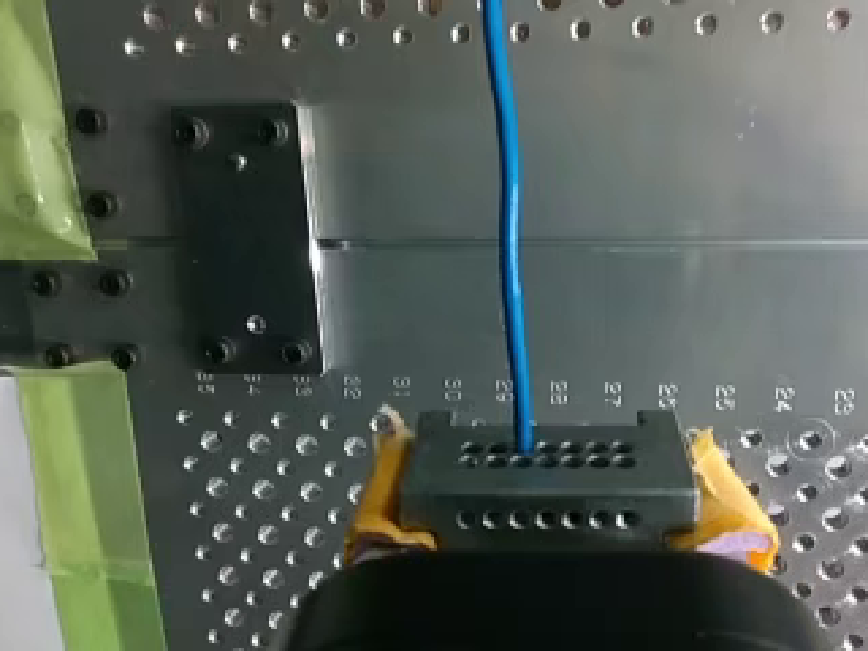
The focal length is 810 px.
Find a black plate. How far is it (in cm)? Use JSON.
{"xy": [245, 237], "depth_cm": 30.0}
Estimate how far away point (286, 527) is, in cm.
33.3
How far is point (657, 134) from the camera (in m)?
0.271
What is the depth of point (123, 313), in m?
0.319
